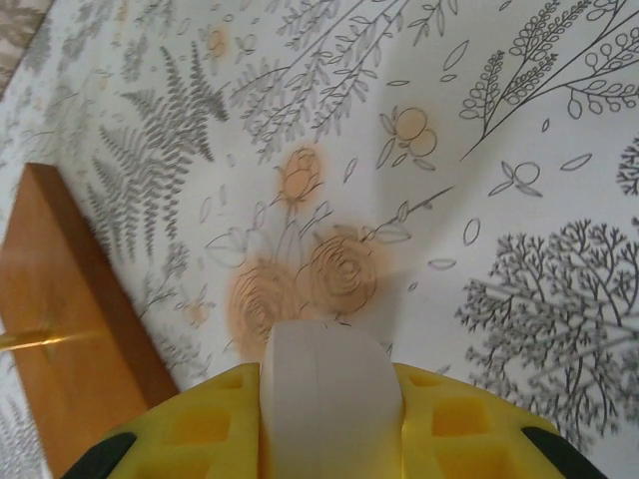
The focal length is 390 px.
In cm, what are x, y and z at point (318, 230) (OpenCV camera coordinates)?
(-0.2, -0.3, 13.9)

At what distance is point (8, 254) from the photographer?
28.1 centimetres

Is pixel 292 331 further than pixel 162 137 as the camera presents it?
No

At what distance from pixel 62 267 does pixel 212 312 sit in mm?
118

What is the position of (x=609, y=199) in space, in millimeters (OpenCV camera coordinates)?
(66, -9, 89)

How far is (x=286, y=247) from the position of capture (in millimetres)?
148

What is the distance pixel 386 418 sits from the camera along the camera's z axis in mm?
73

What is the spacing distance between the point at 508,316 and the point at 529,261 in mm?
15

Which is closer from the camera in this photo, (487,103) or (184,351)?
(487,103)

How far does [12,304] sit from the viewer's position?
277 mm

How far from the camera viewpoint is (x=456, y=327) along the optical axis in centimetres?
10.9

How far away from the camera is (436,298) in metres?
0.11

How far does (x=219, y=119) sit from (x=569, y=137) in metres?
0.13

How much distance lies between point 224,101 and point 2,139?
0.31 meters

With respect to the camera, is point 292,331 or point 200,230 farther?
point 200,230

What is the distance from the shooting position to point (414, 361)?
0.382 feet

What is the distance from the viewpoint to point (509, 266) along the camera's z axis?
4.00 inches

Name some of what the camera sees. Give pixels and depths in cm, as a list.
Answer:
- white charging case [324,370]: 7.5 cm
